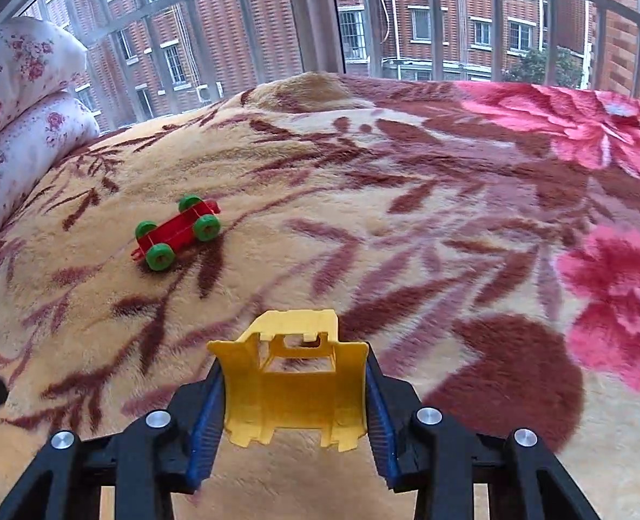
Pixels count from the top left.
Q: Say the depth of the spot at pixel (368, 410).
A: That's 8.8 centimeters.
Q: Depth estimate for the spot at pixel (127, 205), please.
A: I'd estimate 29.4 centimeters.
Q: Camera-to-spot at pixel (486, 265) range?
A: About 19.4 centimeters from the camera.
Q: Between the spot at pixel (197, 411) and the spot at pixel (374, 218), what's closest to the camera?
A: The spot at pixel (197, 411) is in front.
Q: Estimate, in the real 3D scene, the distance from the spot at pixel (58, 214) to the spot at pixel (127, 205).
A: Around 10.2 centimeters, point to point.
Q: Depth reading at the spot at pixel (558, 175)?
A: Maybe 25.4 centimeters.
